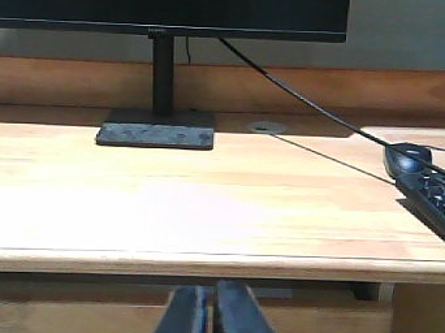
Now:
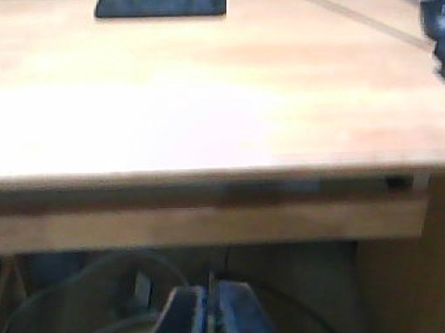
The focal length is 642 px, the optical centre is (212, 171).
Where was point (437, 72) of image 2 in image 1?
[399, 201]
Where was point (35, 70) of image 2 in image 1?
[36, 178]
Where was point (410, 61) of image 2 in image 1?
[375, 192]
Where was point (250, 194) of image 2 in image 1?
hidden
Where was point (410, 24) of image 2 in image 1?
[375, 166]
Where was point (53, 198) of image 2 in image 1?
[39, 286]
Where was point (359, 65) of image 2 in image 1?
[330, 193]
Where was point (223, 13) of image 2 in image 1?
[210, 148]
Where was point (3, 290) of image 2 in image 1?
out of view
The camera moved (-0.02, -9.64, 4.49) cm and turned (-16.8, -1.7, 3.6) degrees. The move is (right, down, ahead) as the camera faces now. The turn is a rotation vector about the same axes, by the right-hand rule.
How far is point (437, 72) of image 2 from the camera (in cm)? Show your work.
Match in image 1: (399, 201)
Lens distortion: small
With the camera's turn undone = (399, 201) rotated by (16.8, 1.7, -3.6) degrees = (422, -4)
Disparity in y = -4 - 72 = -76 px
Pixels from centre = -4 - 171 = -175 px
Depth = (focal length · move down - pixels from centre · move ahead) / disparity = (642 · (-9.64) - (-175) · 4.49) / (-76) = (-6188.88 - (-785.75)) / (-76) = -5403.13 / (-76) = 71.1 cm
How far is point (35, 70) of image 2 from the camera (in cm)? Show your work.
Match in image 1: (36, 178)
Lens distortion: small
With the camera's turn undone = (36, 178) rotated by (16.8, 1.7, -3.6) degrees = (45, -3)
Disparity in y = -3 - 70 = -73 px
Pixels from centre = -3 - 171 = -174 px
Depth = (focal length · move down - pixels from centre · move ahead) / disparity = (642 · (-9.64) - (-174) · 4.49) / (-73) = (-6188.88 - (-781.26)) / (-73) = -5407.62 / (-73) = 74.1 cm
